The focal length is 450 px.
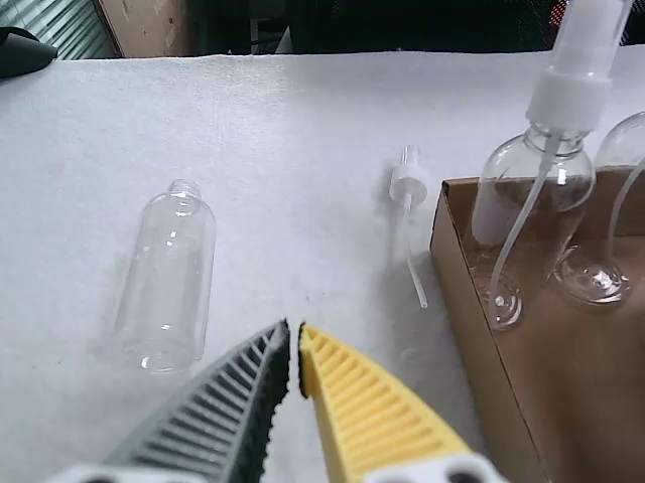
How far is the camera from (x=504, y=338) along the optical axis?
0.226 m

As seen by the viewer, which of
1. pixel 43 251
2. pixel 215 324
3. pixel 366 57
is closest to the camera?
pixel 215 324

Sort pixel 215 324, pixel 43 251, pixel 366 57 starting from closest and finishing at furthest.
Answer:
pixel 215 324, pixel 43 251, pixel 366 57

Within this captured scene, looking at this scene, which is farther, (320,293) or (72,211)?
(72,211)

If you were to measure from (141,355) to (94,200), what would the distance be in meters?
0.133

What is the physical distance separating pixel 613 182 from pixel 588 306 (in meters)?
0.064

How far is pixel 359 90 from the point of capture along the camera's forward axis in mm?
391

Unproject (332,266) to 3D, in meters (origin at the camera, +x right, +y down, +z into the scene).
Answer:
(0.005, 0.014, 0.260)

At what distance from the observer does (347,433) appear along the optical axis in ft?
0.303

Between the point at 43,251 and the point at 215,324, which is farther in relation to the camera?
the point at 43,251

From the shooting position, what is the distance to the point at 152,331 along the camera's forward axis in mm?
235

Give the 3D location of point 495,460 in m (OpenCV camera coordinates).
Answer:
(0.069, 0.087, 0.182)

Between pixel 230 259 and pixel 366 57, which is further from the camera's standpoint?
pixel 366 57

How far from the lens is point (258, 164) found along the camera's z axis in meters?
0.327

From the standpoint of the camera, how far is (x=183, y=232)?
11.06 inches

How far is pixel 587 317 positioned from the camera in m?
0.232

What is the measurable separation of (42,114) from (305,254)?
27.7 centimetres

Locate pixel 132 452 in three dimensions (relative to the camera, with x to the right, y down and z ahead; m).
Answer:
(-0.035, 0.038, 0.083)

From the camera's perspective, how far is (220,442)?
87mm

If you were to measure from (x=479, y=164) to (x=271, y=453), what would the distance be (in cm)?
23.0

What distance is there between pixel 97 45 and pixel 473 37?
80.6cm

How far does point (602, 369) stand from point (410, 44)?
450 mm

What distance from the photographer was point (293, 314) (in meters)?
0.239
